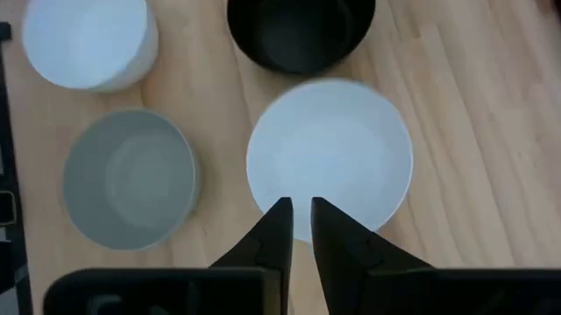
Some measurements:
To get my fingers lined up with the white bowl seen at (x=329, y=153), which way and how far do I move sideways, in millimeters? Format: JSON Use signs: + is left. Answer: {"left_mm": -45}
